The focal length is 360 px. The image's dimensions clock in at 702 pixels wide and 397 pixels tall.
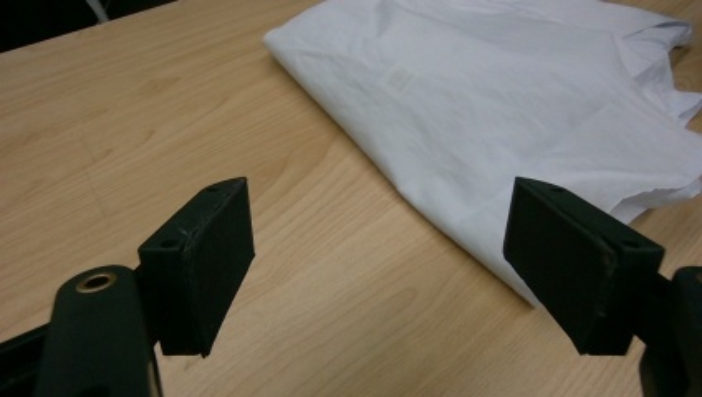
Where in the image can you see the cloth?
[512, 91]

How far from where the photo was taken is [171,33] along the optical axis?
0.39 meters

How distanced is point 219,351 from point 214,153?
146mm

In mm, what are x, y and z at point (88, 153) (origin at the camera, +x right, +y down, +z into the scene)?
(-197, -34, 269)

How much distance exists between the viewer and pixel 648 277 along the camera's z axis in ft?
0.21

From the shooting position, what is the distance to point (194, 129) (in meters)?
0.28

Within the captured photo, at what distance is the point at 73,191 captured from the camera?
0.24m

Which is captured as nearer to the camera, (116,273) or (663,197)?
(116,273)

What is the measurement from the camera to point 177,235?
0.07 metres

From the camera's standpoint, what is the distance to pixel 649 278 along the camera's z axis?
0.06 meters

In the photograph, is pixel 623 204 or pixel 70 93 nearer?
pixel 623 204

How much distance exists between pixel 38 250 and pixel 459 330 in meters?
0.24

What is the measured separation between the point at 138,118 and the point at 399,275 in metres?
0.25

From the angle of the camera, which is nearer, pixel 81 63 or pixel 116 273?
pixel 116 273

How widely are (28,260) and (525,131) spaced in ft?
1.06

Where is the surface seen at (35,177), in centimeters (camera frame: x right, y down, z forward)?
(-22.4, -1.4, 25.4)

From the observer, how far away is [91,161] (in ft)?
0.86

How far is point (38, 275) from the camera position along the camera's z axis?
0.662ft
